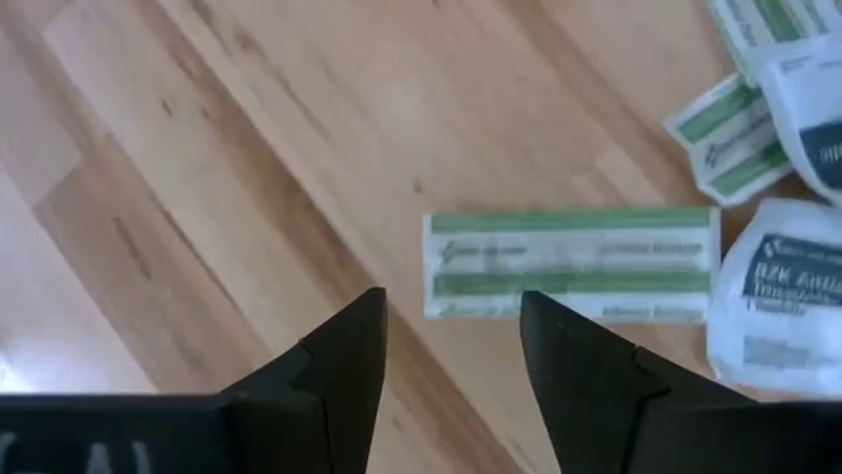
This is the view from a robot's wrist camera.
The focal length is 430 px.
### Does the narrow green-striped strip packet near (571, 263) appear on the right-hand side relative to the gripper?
yes

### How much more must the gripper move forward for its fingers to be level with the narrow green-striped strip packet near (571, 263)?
2.4 centimeters

